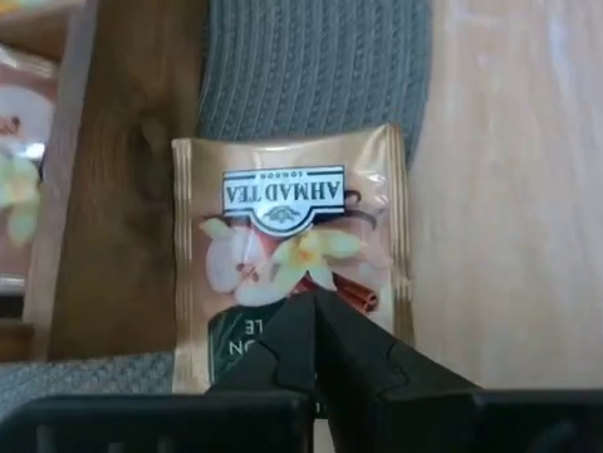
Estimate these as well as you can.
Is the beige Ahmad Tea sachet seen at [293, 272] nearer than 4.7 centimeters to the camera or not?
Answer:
No.
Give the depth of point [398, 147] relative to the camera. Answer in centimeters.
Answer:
11.6 centimeters.
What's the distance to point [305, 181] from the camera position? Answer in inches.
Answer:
Approximately 4.6 inches.
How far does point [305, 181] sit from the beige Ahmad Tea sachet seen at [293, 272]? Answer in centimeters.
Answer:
Roughly 2.6 centimeters in a straight line.
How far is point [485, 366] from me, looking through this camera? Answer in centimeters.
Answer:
Maybe 9.9 centimeters.
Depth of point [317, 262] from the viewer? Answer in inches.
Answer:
About 4.4 inches.
